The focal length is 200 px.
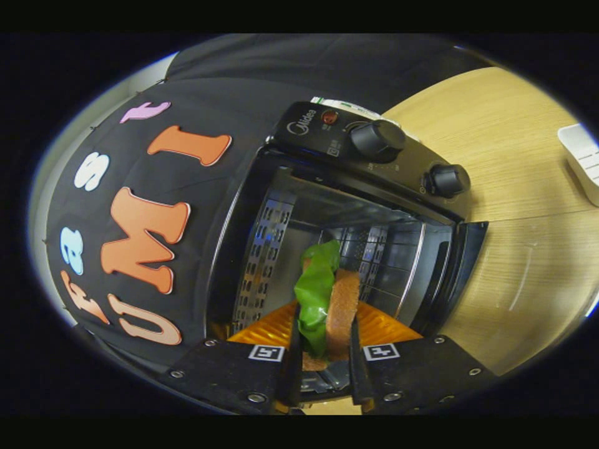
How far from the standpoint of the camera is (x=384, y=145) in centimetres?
10.9

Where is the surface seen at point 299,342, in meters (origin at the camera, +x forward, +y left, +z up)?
(0.081, 0.002, -0.063)

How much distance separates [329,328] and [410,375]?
5.5 centimetres

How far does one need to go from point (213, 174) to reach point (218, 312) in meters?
0.540

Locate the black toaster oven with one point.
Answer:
(319, 206)

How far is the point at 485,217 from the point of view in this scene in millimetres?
128

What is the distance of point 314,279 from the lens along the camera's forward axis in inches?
4.64

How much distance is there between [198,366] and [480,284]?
199mm

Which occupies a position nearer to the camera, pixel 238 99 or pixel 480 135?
pixel 480 135

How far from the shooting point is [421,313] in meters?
0.142

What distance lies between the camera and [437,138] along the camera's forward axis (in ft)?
0.722

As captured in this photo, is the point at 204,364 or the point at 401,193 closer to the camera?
the point at 204,364

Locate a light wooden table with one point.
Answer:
(513,156)

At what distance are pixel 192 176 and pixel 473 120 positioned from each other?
0.669 metres

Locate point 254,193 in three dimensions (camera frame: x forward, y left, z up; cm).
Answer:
(12.0, 2.8, 2.1)

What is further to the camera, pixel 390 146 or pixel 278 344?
pixel 390 146

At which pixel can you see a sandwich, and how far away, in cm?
(342, 306), 10.0 cm

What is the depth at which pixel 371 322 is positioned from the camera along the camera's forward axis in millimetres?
94

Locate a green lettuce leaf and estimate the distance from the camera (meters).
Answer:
(316, 293), 0.108 meters

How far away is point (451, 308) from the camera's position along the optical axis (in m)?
0.124

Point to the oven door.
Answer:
(463, 262)

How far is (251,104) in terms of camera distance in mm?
582
